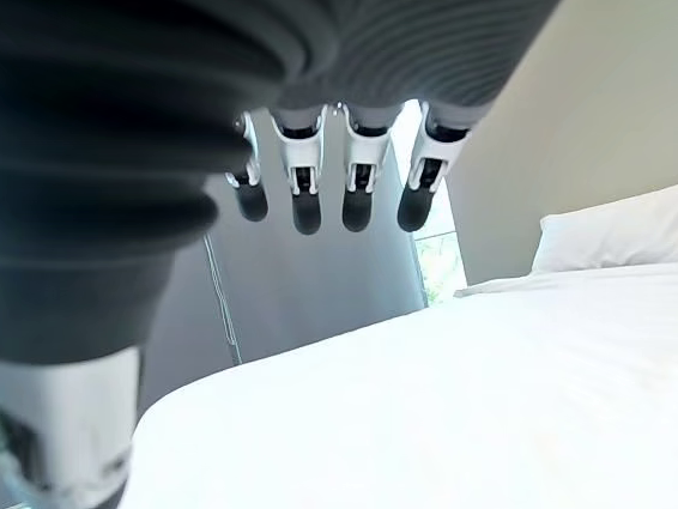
Depth estimate for the surface at (480,325), please. [meters] No need to be exact.
0.95 m
Please tell me the depth of the surface at (359,477) as seen from the camera. [meters] No need to be exact.
0.41 m
Find the depth of the surface at (347,345). [meters] No need to be exact.
1.05 m
the surface at (615,182) further from lens than the surface at (29,280)
yes
What's the z-distance of the surface at (112,432) from the camera? [meters] No need to be exact.
0.08 m
camera to the surface at (652,119) distance pls
[meters] No need to be exact.
1.19 m
